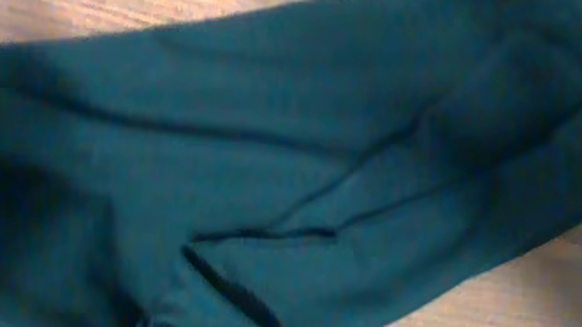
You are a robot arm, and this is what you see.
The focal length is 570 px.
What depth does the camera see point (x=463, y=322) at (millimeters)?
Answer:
approx. 299 mm
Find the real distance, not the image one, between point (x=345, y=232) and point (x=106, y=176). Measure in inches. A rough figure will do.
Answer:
approx. 5 in
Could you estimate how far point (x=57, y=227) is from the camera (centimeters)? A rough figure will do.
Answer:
approx. 31 cm
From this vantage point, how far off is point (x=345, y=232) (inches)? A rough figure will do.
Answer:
approx. 12 in
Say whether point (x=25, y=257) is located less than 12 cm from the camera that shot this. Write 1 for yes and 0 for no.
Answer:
0
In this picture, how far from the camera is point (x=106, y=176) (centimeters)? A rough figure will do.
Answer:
approx. 32 cm
